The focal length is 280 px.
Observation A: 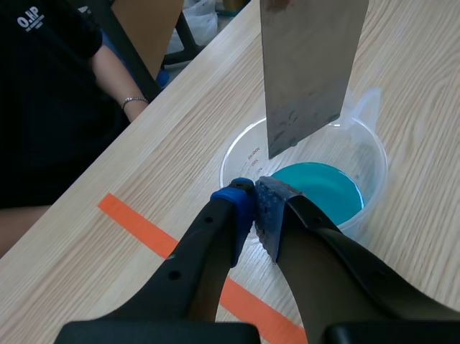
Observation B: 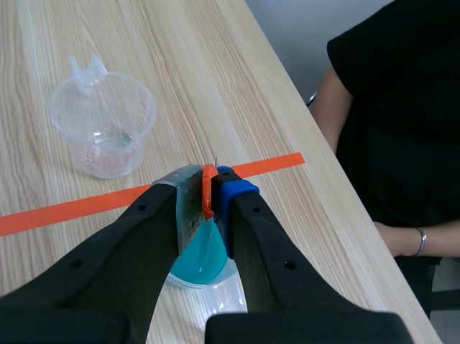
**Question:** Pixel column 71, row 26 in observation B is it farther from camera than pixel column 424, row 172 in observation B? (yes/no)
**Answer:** no

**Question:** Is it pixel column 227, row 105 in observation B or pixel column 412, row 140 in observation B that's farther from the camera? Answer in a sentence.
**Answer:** Of pixel column 227, row 105 in observation B and pixel column 412, row 140 in observation B, the one sitting further away is pixel column 412, row 140 in observation B.

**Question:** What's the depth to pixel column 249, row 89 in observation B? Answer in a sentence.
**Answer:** Pixel column 249, row 89 in observation B has a depth from the camera of 18.3 inches.

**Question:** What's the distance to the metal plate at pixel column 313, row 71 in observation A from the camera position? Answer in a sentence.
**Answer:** The distance between the lens and the metal plate at pixel column 313, row 71 in observation A is 4.1 inches.

